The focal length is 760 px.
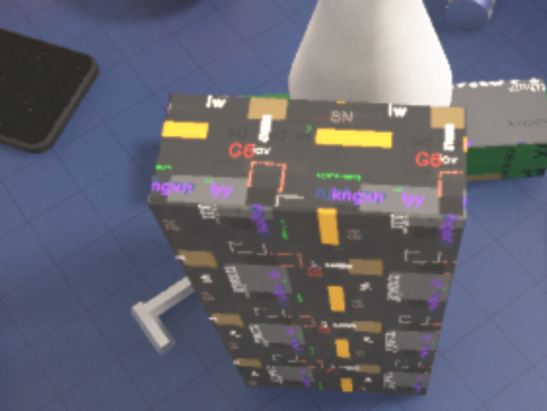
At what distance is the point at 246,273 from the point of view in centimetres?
25.2

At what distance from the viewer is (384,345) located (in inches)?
11.81

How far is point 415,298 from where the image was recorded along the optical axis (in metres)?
0.255

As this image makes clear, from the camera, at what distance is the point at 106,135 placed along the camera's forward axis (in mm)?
457

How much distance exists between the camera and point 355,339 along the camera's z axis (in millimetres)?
297

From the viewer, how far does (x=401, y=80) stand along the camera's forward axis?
0.251m

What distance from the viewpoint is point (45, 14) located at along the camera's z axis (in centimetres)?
50.7

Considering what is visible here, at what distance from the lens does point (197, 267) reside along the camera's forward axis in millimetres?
252
